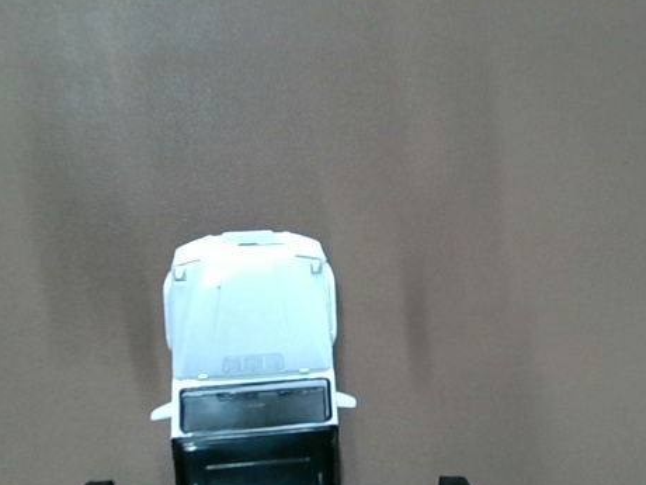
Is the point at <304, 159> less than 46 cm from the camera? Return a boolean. true
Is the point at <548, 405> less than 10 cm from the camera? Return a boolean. false
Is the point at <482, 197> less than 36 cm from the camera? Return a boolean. true
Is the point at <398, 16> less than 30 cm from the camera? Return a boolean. true
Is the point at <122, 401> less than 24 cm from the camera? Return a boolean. true
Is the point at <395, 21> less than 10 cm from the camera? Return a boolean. false
